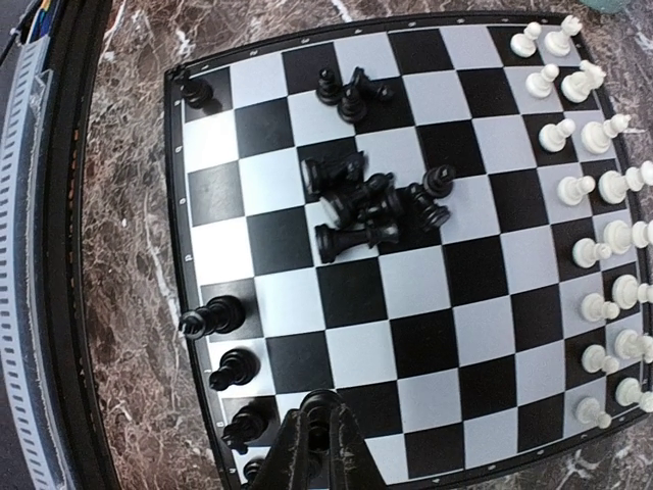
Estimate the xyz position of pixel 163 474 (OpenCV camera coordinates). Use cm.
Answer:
(-10.8, 16.0, 19.3)

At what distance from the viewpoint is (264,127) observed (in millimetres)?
181

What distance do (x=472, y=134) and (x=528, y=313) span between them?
0.10 m

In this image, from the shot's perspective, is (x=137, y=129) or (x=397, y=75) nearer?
(x=397, y=75)

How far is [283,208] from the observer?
176 millimetres

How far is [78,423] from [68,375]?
40 millimetres

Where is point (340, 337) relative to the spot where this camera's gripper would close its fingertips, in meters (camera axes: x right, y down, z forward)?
(0.011, -0.007, 0.075)

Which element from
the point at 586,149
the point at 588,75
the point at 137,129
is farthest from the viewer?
the point at 137,129

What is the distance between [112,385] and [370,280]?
0.621 feet

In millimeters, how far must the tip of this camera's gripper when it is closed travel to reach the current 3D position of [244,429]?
83

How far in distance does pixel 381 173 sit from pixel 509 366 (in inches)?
4.76

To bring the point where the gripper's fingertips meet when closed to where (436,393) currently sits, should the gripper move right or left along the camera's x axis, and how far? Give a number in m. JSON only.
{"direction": "right", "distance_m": 0.060}

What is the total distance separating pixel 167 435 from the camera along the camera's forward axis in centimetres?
19.5

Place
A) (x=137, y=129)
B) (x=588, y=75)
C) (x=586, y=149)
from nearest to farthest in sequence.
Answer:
(x=588, y=75) → (x=586, y=149) → (x=137, y=129)

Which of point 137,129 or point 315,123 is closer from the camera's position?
point 315,123

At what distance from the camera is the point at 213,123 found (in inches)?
7.28

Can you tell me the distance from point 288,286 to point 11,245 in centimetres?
24.9

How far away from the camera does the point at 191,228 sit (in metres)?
0.18

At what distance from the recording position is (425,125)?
17.0 centimetres

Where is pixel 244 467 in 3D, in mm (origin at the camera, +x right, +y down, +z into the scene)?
(-41, 124, 166)

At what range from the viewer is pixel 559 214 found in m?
0.16

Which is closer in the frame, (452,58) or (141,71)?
(452,58)

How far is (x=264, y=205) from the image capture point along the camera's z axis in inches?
6.99

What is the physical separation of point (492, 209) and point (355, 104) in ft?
0.28

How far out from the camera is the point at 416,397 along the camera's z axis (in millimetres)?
162

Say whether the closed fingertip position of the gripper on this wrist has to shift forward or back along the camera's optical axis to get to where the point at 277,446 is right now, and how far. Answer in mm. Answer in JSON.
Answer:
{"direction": "back", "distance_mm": 22}

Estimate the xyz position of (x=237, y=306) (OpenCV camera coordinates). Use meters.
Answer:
(-0.040, 0.031, 0.172)
